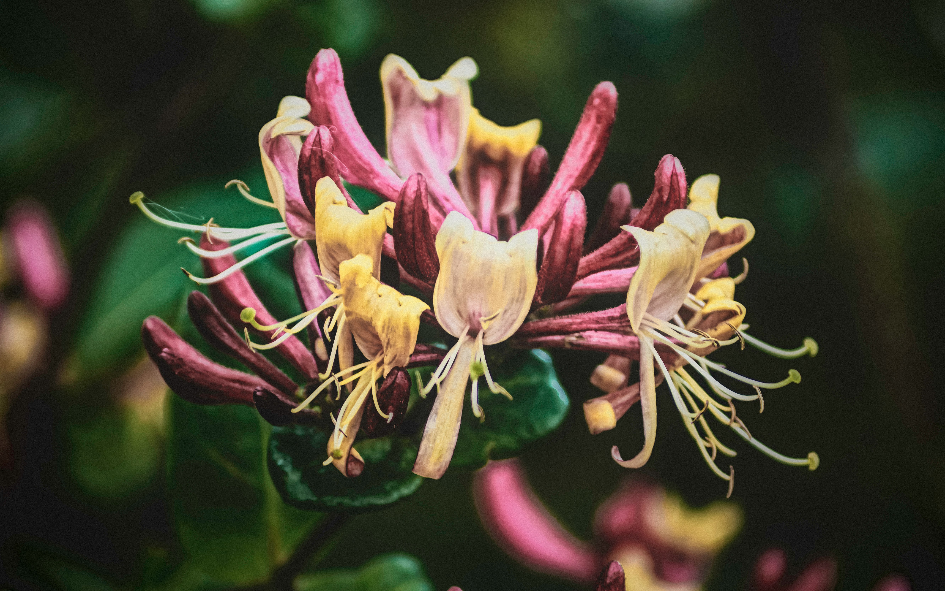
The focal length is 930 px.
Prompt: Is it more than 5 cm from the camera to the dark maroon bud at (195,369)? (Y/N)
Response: Y

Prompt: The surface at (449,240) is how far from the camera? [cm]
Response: 8.7

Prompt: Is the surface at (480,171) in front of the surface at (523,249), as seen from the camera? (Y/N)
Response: N

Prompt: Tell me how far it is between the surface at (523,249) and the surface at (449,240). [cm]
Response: 0.7

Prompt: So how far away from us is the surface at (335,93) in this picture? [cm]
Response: 10.4

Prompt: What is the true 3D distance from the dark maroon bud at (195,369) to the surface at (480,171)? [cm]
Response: 4.1

